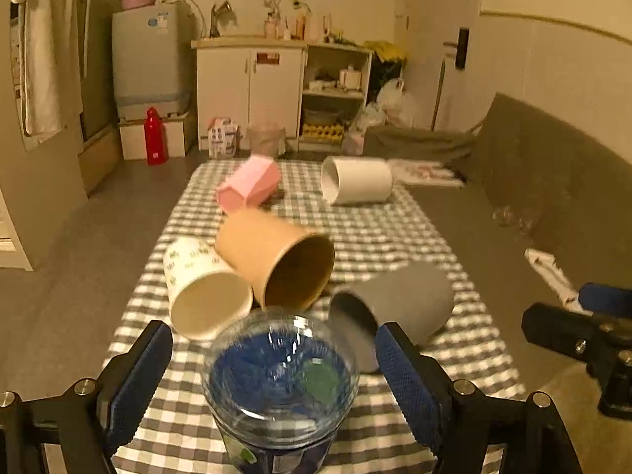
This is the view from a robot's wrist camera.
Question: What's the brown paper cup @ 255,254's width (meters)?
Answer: 0.073 m

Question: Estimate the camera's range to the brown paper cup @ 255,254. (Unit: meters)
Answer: 0.249 m

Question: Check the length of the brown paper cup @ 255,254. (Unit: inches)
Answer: 4.5 in

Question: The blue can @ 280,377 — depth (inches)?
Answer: 4.7 in

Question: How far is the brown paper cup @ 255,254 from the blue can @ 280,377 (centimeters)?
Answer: 13.9 cm

